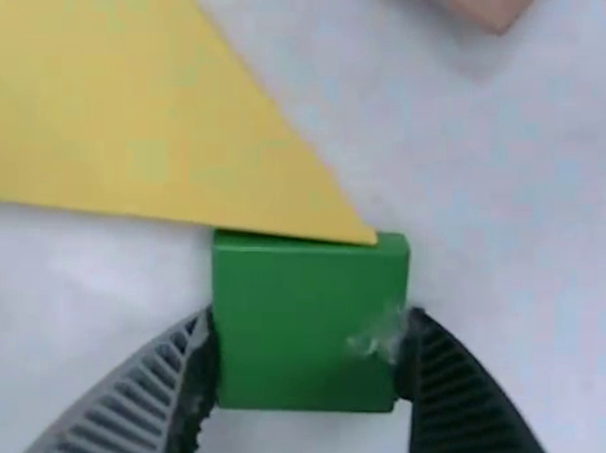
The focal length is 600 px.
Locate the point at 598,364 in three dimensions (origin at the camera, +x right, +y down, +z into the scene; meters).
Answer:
(0.069, 0.032, 0.145)

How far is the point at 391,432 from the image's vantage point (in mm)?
150

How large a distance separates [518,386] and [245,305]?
0.071 m

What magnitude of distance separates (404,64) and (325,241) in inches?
1.49

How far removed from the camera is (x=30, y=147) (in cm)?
11.6

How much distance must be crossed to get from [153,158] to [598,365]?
0.112m

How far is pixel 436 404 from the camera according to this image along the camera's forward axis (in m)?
0.098

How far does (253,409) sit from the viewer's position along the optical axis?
132 mm

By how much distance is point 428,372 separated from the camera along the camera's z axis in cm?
10.6

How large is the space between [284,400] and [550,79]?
85 mm

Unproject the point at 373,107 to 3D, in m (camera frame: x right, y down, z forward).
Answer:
(0.014, -0.024, 0.122)

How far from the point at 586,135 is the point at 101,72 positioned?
96 mm

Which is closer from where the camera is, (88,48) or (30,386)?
(88,48)

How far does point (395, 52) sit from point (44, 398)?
0.375 ft

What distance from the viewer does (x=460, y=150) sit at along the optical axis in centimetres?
12.4

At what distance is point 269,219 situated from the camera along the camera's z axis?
120 mm

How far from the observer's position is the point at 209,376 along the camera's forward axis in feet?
0.379

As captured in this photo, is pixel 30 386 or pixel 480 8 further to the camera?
pixel 30 386

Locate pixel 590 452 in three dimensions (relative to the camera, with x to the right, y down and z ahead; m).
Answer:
(0.071, 0.056, 0.154)

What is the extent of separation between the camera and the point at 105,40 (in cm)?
11.0

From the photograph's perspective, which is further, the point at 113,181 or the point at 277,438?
the point at 277,438
